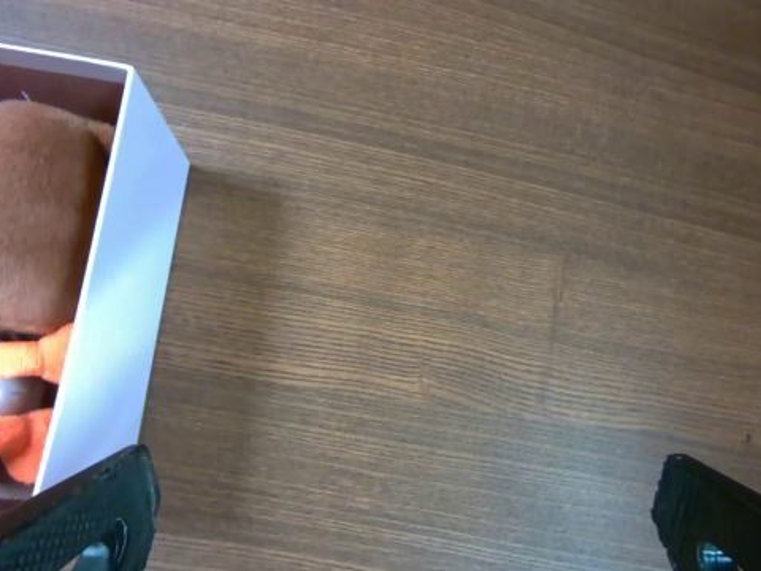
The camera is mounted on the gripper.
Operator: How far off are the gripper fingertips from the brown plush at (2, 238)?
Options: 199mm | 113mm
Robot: 199mm
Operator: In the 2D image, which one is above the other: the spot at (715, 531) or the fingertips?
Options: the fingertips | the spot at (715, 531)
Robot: the fingertips
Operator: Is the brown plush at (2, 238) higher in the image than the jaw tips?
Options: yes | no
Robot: yes
